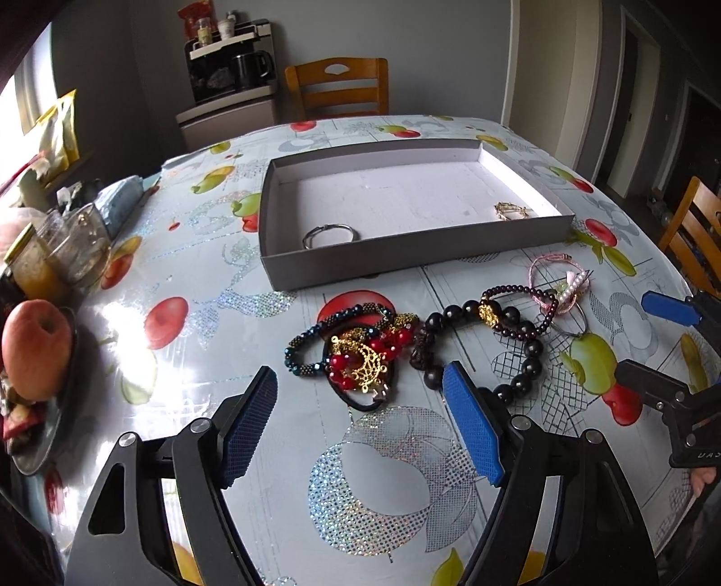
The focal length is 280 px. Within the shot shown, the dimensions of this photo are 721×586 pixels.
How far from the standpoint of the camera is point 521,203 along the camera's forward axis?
0.916 feet

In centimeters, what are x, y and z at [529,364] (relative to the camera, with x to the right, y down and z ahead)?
(10.6, 4.2, 14.7)

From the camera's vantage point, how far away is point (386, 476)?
125mm

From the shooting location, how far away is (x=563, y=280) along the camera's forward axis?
20.5 cm

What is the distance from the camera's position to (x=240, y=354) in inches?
6.97

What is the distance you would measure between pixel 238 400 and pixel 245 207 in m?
0.276

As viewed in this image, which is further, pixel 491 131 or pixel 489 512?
pixel 491 131

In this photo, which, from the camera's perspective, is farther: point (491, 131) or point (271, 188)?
point (491, 131)

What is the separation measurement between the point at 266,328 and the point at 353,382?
7.6 centimetres

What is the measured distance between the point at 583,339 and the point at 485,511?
14.8 centimetres

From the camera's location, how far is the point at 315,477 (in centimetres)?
12.6

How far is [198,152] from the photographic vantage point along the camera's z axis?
1.526 feet

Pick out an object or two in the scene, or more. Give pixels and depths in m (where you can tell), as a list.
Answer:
- shallow grey cardboard tray [406, 257]: 0.208 m
- silver bangle [330, 235]

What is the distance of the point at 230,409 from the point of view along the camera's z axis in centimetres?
8.2

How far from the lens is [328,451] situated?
135 millimetres

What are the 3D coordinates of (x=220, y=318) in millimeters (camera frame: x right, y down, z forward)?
(-110, 16, 198)

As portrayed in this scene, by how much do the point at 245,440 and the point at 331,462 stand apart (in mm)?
71

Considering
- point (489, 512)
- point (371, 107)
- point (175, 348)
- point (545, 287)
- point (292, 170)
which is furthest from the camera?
point (371, 107)
